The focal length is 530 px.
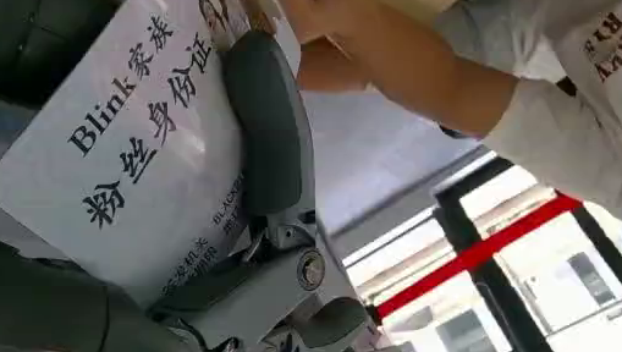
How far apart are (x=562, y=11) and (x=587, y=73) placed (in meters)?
0.091

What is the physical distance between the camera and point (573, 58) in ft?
2.404

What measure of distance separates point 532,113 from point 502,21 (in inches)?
7.06

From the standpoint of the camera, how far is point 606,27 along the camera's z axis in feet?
2.247

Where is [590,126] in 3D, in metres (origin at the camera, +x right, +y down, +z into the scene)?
(0.377, -0.067, 0.737)

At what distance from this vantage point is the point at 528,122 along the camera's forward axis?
2.340 ft

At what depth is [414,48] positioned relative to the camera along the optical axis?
578 millimetres

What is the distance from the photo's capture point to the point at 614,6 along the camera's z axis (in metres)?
0.673

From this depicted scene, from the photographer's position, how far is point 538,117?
2.338 feet

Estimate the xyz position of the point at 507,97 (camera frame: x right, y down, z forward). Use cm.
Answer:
(25.3, -10.2, 69.9)

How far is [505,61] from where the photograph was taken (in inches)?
32.79

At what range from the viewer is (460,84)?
0.655m
